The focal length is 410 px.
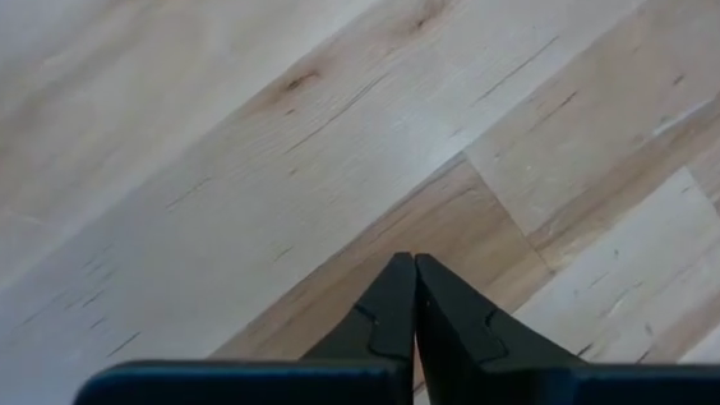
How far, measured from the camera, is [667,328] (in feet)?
0.34

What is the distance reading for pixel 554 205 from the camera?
0.10 m

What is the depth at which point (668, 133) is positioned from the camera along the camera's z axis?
9.9cm

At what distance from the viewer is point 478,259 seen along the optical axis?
9.9cm

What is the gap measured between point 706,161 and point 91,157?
146mm

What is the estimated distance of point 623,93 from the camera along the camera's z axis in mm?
98

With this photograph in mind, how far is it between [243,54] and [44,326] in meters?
0.08

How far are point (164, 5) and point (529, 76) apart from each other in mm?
84

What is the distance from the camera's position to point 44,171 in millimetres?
92

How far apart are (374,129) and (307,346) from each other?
2.11 inches

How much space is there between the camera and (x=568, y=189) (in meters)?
0.10

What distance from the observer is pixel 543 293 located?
0.10m

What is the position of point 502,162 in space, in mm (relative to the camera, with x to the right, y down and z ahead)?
(34, -9, 97)

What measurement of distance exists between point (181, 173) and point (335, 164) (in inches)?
1.35

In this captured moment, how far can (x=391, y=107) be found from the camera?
9.5cm

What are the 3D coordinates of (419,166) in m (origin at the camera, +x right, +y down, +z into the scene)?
(0.014, -0.008, 0.096)

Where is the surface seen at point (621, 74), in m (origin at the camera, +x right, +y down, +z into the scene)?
(0.063, -0.031, 0.097)

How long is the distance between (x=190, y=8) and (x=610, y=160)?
0.10 m
